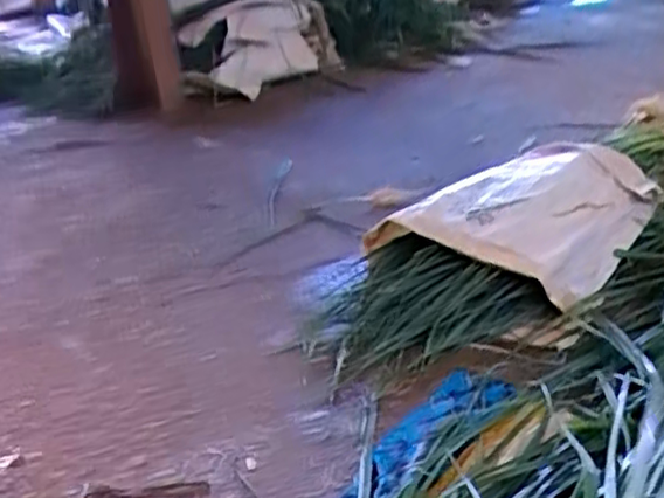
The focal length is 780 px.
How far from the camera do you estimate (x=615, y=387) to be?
1.070 m

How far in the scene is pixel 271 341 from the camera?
4.492ft

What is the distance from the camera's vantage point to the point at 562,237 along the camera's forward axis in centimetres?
138.7

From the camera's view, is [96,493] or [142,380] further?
[142,380]

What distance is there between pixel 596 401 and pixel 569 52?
1.799 metres

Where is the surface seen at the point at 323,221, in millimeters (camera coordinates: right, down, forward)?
(-20, -63, 1789)

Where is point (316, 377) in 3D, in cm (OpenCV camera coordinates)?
(-2.5, 20.5, 125.6)

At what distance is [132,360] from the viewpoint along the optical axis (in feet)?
4.437

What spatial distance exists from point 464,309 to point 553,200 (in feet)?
1.012

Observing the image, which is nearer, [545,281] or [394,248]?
[545,281]

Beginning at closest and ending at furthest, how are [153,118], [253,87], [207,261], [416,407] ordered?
1. [416,407]
2. [207,261]
3. [153,118]
4. [253,87]

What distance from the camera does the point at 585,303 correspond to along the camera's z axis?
1344mm

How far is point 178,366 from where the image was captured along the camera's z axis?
1.330m

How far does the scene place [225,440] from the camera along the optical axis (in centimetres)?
113.0

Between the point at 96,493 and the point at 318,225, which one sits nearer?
the point at 96,493

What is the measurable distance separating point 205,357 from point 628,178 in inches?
34.45

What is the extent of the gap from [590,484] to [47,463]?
750 millimetres

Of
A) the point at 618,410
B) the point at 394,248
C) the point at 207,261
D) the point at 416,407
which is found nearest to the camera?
the point at 618,410

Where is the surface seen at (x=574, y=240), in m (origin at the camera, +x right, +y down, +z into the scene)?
(0.433, -0.016, 1.391)

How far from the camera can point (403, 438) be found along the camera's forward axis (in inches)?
43.40

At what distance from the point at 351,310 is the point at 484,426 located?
0.376m

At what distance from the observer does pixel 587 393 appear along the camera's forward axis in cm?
110.4

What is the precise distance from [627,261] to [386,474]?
26.95 inches
